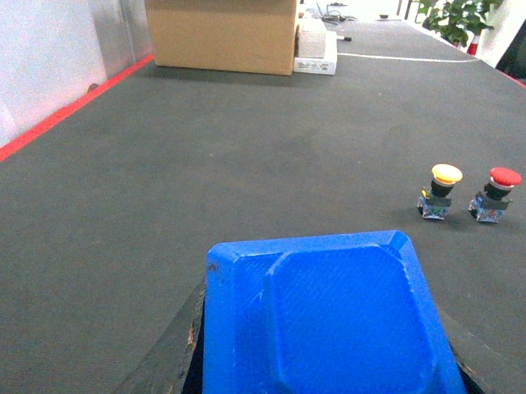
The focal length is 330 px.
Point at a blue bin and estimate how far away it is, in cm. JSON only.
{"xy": [331, 313], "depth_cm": 6.3}
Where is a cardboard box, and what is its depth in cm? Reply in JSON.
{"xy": [304, 65], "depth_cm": 108.6}
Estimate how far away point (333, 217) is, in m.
0.495
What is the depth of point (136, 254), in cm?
42.3
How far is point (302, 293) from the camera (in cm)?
6.4
